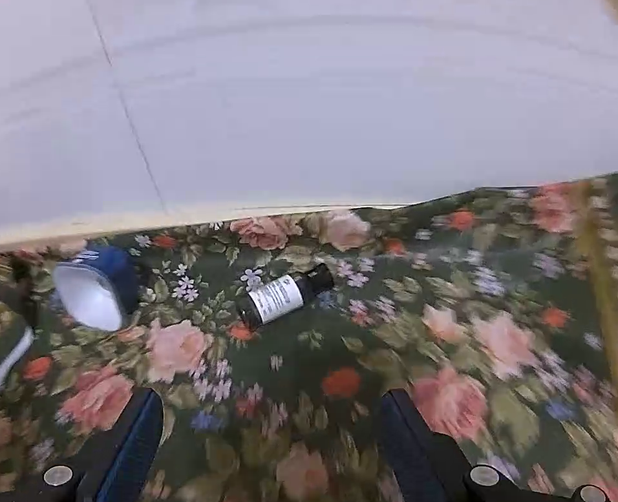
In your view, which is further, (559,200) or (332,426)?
(559,200)

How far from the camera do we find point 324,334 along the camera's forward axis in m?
0.285

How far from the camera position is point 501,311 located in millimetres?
288

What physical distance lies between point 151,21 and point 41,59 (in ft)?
0.334

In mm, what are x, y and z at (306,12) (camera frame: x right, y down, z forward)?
(3, -159, 230)

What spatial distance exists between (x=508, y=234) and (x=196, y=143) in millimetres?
273

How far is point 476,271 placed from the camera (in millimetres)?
316

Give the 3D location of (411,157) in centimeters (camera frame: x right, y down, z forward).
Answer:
(8.2, -7.6, 30.6)

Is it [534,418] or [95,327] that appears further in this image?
[95,327]

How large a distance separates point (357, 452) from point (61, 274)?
263mm

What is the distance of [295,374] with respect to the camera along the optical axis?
264 mm

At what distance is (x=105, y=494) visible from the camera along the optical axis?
6.1 centimetres

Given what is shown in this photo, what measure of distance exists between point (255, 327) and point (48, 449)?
189 mm

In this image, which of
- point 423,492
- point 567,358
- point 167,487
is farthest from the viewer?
point 567,358

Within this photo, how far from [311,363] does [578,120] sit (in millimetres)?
292

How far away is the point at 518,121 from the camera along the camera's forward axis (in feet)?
0.890

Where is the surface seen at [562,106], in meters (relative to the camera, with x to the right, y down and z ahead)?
(0.202, -0.120, 0.254)

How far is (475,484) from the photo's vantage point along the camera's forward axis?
0.068 meters

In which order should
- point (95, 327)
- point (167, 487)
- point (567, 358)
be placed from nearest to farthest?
point (167, 487), point (567, 358), point (95, 327)

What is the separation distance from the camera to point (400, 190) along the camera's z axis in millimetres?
328

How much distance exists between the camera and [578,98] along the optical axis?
246 millimetres

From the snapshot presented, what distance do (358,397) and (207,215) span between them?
19.4 centimetres
